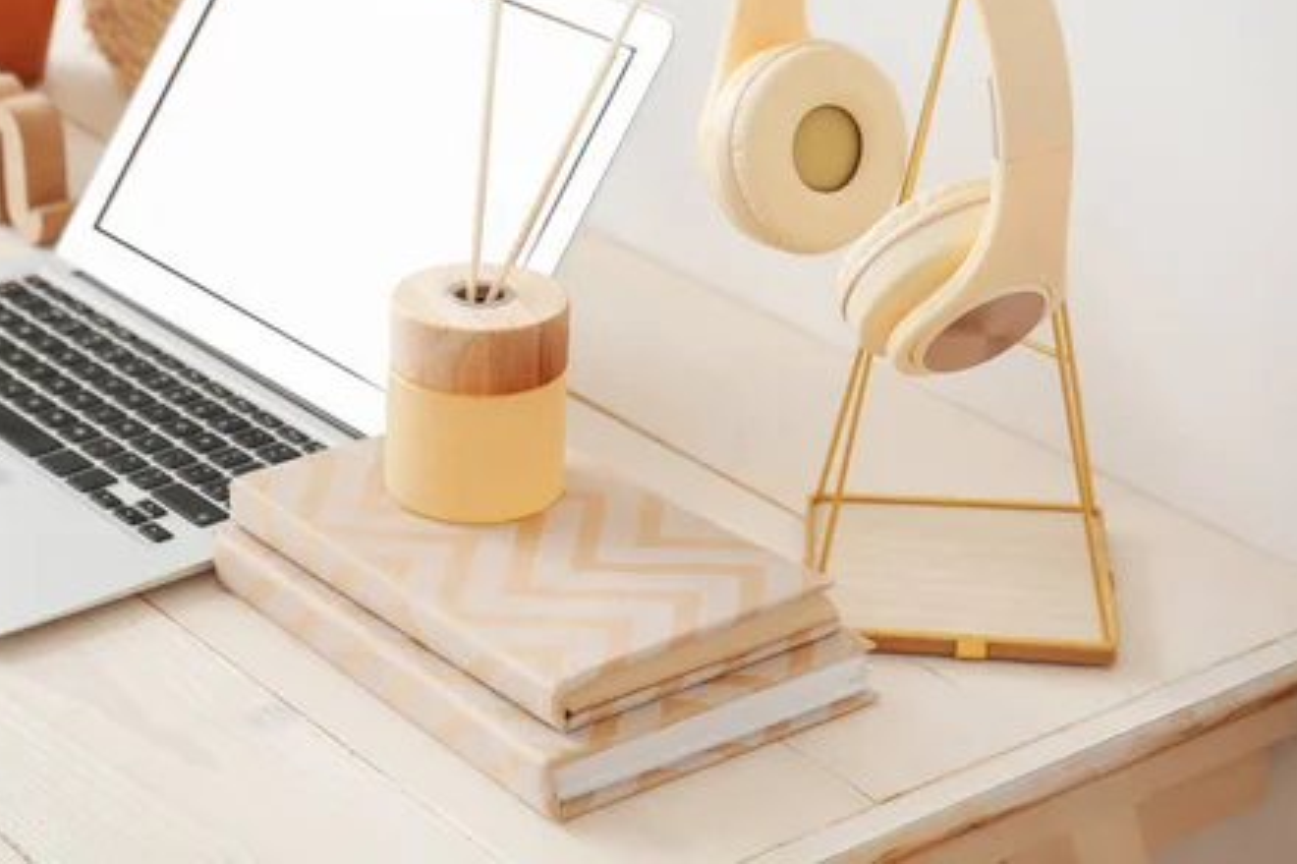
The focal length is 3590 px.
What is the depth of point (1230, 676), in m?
1.260
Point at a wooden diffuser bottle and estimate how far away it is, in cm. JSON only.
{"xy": [490, 337], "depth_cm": 122.2}
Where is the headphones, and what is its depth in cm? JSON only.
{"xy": [853, 125], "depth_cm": 124.1}
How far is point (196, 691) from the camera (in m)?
1.239
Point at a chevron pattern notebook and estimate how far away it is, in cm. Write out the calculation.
Pixel: (523, 735)
Endpoints: (222, 582), (871, 700)
Size in the image = sqrt((871 - 222)**2 + (700 - 582)**2) = 660 px
Physical size ~ 22.0 cm
Distance from the camera = focal length * physical size / size in the image = 3590 * 22.0 / 660 = 119.7 cm
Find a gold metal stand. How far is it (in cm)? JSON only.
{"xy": [1056, 346], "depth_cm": 131.2}
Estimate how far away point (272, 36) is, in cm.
151.5
